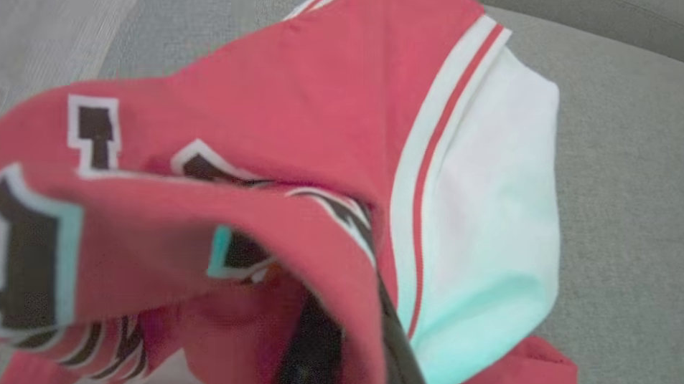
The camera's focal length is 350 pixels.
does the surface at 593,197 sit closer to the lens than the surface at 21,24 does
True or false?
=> true
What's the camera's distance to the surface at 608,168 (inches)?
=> 10.3in
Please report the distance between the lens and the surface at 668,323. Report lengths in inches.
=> 9.7in
